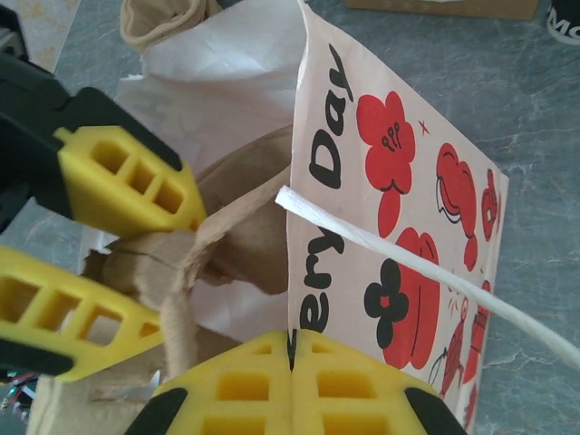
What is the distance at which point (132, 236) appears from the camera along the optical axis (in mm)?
127

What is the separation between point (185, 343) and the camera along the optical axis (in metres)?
0.098

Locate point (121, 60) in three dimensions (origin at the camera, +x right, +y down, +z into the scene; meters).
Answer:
(-0.281, -0.252, 0.575)

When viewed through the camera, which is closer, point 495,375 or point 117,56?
point 495,375

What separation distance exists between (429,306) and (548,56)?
326 millimetres

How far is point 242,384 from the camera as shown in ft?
0.233

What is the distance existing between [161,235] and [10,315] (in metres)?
0.045

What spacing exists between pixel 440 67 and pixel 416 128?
0.269 metres

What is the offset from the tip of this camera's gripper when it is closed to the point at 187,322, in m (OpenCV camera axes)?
(-0.031, -0.004, 0.008)

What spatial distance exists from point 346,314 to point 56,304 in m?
0.085

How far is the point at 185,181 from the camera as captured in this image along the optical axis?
0.424 feet

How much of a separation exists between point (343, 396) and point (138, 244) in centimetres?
8.3

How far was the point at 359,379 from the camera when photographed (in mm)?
70

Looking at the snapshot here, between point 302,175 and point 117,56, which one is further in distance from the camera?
point 117,56

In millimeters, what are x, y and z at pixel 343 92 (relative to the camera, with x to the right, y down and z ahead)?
(17, -42, 122)

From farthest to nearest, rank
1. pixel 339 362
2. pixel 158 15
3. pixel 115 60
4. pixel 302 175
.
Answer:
pixel 115 60
pixel 158 15
pixel 302 175
pixel 339 362

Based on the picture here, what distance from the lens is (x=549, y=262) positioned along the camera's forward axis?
1.038 ft

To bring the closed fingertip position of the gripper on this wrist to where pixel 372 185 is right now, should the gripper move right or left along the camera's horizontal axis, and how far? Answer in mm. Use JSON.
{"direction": "right", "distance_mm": 30}

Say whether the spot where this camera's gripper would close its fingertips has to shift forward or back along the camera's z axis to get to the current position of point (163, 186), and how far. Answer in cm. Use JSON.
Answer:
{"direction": "forward", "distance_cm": 3.3}

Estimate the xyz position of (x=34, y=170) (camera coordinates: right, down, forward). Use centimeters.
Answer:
(-8.7, -1.5, 11.8)

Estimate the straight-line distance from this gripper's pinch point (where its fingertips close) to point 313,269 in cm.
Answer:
2.2

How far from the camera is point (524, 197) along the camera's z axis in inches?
13.11

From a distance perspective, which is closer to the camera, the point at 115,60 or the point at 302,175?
the point at 302,175

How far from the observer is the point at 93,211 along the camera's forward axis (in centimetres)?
13.0

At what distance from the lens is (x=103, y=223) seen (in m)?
0.136

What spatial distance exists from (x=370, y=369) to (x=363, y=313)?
0.056 m

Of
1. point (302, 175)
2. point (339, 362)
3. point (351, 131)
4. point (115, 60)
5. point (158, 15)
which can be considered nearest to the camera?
point (339, 362)
